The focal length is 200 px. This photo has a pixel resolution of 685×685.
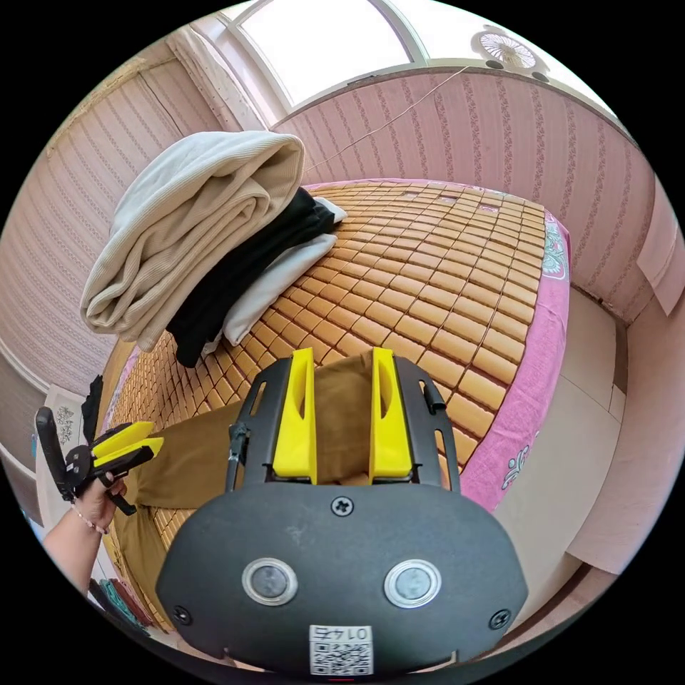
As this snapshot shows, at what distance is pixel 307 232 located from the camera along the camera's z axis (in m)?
0.263
